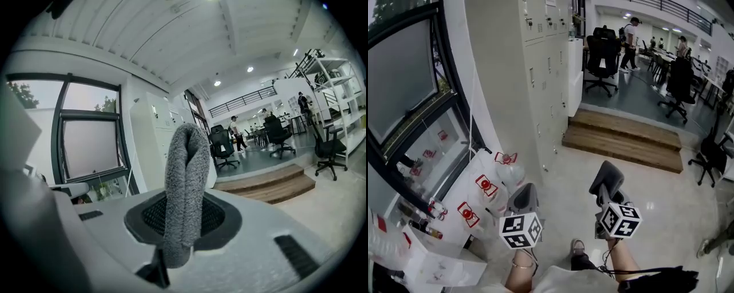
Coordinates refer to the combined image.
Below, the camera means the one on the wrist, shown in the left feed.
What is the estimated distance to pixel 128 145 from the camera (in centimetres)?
110.6

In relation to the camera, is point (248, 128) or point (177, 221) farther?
point (248, 128)

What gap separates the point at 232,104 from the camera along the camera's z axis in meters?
5.33

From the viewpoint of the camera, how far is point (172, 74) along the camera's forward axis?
5.727 feet

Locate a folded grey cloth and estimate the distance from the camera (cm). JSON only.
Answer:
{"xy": [186, 184], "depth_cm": 6.9}

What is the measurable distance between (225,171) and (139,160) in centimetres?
198.9

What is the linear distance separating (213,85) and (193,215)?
6732 mm

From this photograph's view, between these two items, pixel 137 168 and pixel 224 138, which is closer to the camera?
pixel 137 168

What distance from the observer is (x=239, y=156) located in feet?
9.37

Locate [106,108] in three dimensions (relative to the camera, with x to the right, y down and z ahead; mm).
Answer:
(-1272, -585, 1089)

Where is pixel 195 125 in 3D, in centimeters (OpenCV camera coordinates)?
(1.2, -1.9, 8.6)

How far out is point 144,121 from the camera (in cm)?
86.8

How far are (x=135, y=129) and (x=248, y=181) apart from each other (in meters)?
2.07

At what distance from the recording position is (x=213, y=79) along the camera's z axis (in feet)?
14.85

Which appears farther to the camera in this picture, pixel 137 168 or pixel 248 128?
pixel 248 128

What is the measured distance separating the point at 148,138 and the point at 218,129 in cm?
179.7

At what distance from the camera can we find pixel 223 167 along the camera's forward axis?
7.673 ft

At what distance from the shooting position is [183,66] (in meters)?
1.58
